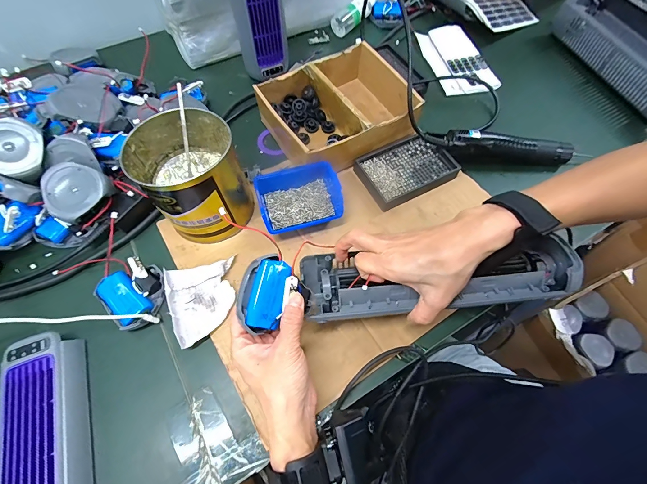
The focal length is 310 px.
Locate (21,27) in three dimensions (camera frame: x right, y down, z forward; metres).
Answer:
(-0.659, -0.468, 0.678)

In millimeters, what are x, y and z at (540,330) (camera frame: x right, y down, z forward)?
(424, 173, 608)

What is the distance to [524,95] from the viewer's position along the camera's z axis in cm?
62.2

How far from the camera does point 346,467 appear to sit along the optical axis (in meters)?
0.285

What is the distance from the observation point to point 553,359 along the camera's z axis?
0.606 metres

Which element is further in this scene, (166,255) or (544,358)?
(544,358)

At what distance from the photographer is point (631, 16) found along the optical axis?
0.602 metres

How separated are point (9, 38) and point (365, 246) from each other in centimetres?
88.8

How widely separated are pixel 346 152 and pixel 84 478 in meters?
0.493

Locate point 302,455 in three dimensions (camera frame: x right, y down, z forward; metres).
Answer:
(-0.018, 0.181, 0.263)

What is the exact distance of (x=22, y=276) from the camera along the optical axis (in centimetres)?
40.5

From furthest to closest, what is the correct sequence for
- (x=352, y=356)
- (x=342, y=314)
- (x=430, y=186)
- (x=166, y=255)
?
(x=430, y=186) > (x=166, y=255) > (x=352, y=356) > (x=342, y=314)

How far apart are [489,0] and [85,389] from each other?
0.952m

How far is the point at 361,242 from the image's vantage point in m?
0.334

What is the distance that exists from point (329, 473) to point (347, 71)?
0.587 metres

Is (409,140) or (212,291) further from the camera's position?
(409,140)

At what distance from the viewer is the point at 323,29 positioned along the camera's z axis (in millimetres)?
656

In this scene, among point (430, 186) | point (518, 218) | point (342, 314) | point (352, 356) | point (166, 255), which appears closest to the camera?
point (518, 218)

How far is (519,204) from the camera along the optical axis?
271mm

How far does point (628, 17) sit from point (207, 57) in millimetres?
816

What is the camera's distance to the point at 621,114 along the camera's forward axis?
560 millimetres

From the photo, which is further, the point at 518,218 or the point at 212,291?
the point at 212,291

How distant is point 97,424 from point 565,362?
736 mm
